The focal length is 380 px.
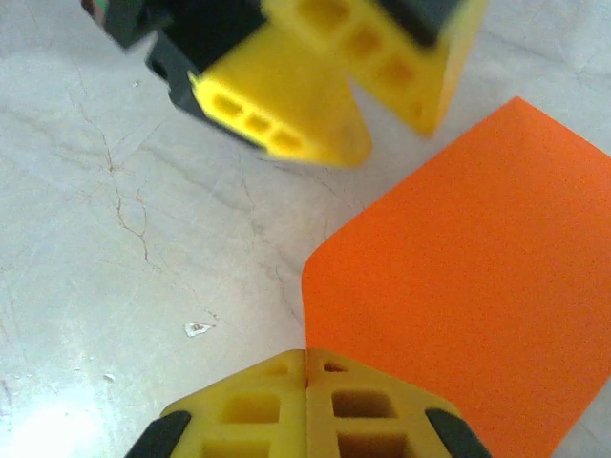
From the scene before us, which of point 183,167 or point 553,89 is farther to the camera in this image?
point 553,89

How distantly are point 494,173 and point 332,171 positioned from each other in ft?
0.242

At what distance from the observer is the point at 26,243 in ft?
0.523

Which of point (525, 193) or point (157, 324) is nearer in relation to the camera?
point (157, 324)

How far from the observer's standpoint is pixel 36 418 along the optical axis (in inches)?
5.16

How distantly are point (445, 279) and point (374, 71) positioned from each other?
94 millimetres

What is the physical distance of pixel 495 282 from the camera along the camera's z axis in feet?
0.487

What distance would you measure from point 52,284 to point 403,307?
0.141m

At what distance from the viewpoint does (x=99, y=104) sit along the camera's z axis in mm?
192

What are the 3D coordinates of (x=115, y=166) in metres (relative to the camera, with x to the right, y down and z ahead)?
(-0.087, -0.030, 0.176)

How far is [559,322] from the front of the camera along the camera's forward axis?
142 mm

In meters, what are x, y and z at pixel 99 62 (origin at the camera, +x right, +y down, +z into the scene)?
(-0.111, -0.093, 0.205)

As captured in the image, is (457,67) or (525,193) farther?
(525,193)

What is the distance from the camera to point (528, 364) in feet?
0.446

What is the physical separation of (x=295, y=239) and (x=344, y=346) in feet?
0.159

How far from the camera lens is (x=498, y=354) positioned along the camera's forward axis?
137 mm

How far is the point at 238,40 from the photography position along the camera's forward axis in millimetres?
113

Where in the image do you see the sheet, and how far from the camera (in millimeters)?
(477, 277), 149 millimeters
